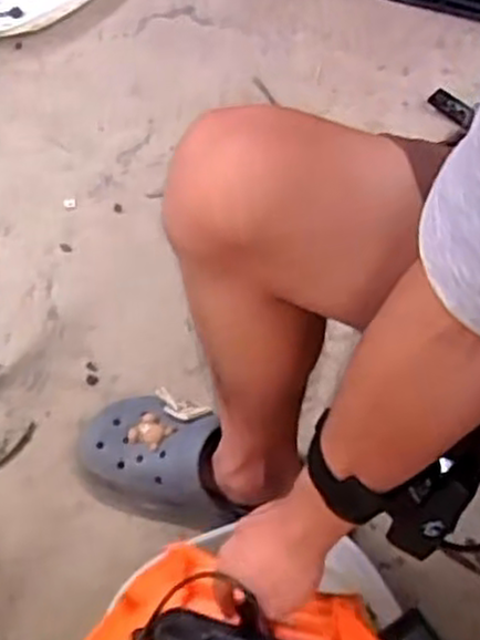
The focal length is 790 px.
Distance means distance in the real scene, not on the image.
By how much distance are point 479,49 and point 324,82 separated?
0.819ft

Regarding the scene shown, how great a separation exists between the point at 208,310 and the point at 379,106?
69.0 cm

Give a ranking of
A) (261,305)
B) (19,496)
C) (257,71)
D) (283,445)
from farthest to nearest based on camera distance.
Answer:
1. (257,71)
2. (19,496)
3. (283,445)
4. (261,305)

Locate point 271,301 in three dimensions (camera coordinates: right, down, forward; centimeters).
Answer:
(2.1, -1.4, 52.2)

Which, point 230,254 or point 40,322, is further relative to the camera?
point 40,322

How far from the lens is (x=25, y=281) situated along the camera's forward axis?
39.17 inches

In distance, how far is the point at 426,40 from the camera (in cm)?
122.3

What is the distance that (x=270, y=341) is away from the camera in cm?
55.9

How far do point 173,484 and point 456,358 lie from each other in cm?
44.1

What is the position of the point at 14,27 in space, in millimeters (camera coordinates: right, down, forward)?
(-371, -483, 1271)

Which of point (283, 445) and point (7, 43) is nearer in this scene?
point (283, 445)

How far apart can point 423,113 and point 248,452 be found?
0.636 m

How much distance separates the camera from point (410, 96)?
1.135 metres

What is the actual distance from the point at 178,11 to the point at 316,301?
98.1 centimetres

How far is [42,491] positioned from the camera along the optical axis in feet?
2.747

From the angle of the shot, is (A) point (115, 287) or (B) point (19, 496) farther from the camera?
(A) point (115, 287)

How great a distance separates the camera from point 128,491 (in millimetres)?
798

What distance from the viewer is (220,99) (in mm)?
1179

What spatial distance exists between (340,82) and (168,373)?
1.834ft

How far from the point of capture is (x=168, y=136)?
111.9 centimetres

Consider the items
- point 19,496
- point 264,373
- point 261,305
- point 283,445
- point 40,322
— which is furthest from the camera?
point 40,322

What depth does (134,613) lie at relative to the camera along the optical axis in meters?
0.706

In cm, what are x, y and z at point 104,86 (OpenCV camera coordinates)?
(-20.4, -35.3, 117.1)
